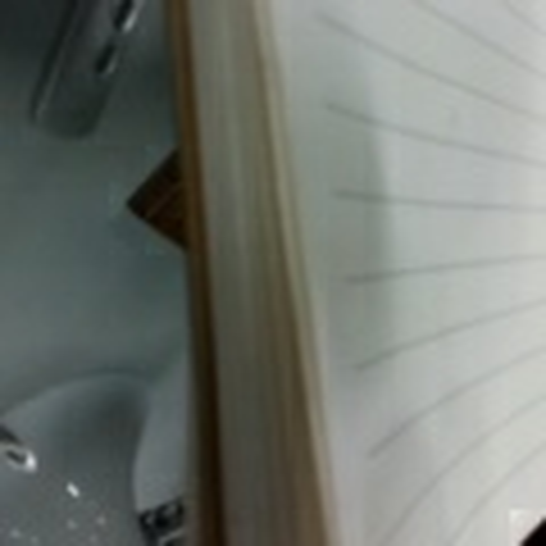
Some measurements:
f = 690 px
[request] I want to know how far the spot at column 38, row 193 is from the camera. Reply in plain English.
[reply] Roughly 9.7 in from the viewpoint.
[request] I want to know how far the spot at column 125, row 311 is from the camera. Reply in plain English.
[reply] Roughly 12.6 in from the viewpoint.
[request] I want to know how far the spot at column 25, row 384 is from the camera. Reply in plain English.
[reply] Roughly 11.7 in from the viewpoint.
